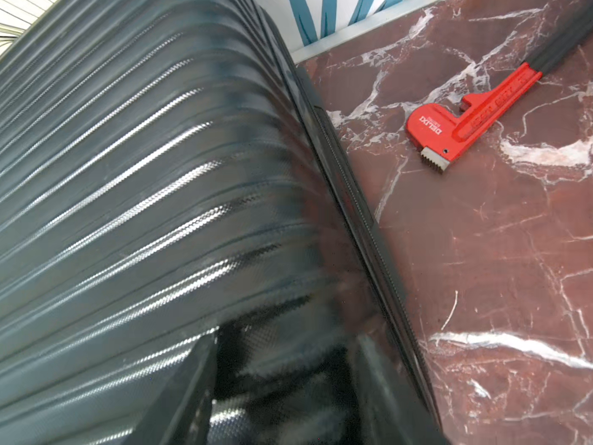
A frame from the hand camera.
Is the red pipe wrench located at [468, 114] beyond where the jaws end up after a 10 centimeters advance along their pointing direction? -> yes
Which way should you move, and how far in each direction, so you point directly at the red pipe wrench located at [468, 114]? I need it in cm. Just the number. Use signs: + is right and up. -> (16.8, 2.8)
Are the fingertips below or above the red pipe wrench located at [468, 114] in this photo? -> below
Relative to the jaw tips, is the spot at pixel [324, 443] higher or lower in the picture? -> lower
